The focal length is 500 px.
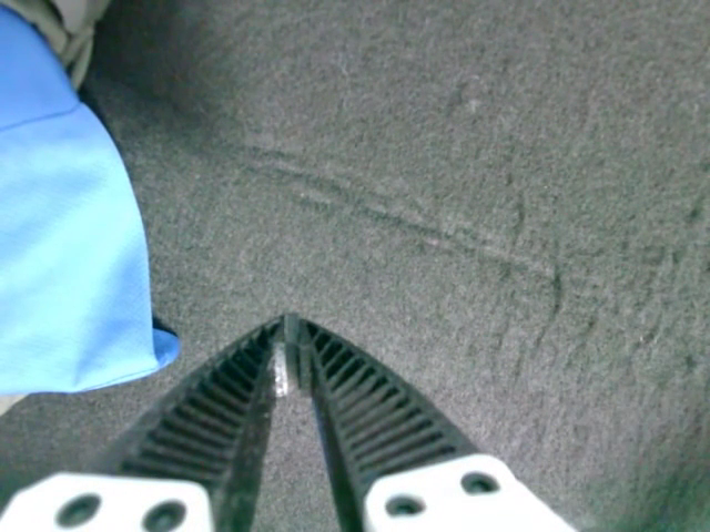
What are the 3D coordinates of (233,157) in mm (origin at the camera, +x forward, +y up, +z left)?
(185, 37, 40)

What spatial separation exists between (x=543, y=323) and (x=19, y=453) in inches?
8.81

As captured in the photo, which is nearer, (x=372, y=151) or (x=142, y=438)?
(x=142, y=438)

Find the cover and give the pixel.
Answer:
[72, 255]

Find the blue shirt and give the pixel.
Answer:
[56,222]

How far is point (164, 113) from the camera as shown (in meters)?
0.189

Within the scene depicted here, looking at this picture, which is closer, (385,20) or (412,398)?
(412,398)

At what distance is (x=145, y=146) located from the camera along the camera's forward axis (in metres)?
0.189

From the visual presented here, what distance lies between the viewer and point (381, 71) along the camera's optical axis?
0.598 ft

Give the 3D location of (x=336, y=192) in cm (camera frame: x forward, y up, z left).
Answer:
(18.5, 2.5, 0.2)

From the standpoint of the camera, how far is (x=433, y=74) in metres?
0.182

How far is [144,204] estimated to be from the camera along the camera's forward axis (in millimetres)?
191

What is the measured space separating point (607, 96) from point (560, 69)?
2.1 cm

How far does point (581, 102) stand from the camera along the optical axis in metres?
0.186

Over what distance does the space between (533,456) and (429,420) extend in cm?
14.5

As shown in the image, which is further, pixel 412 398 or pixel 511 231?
pixel 511 231

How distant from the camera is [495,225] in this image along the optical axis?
0.627 feet

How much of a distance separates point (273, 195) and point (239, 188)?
1.3 centimetres

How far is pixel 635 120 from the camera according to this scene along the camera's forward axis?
187mm
